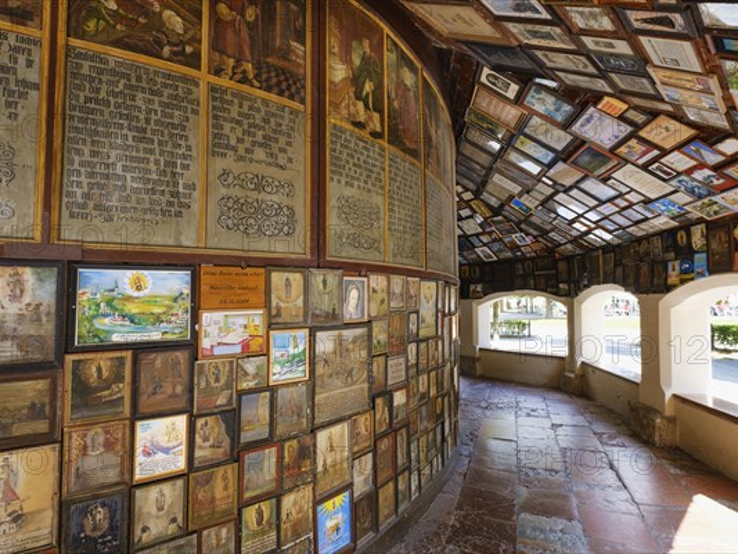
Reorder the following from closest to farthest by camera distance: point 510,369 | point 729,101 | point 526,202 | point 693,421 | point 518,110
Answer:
1. point 729,101
2. point 518,110
3. point 693,421
4. point 526,202
5. point 510,369

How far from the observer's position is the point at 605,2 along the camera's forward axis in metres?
2.34

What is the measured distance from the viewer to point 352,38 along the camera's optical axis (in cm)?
350

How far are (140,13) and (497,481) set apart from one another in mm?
5788

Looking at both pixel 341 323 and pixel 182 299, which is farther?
pixel 341 323

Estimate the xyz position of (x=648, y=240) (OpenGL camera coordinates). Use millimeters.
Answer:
(4712, 618, -6851)

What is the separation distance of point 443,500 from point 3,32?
17.3ft

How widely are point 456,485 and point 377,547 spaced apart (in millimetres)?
1837

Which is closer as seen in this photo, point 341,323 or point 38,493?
point 38,493

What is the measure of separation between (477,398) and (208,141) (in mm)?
8586

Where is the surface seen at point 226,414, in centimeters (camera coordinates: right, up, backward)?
(-91, -88, -267)

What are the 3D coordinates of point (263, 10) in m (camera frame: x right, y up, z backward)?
(-0.73, 1.86, -2.90)

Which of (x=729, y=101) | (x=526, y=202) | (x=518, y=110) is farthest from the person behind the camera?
(x=526, y=202)

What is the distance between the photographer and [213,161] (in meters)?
2.63

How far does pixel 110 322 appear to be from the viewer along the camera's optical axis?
2315mm

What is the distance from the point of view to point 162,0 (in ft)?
8.13

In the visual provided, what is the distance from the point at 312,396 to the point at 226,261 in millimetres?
1188

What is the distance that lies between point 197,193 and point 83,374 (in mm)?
1182

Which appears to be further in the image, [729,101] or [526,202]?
[526,202]

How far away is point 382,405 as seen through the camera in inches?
146

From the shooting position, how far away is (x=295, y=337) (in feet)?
9.88

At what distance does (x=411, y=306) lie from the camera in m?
4.18

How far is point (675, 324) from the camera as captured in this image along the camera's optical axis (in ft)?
21.1
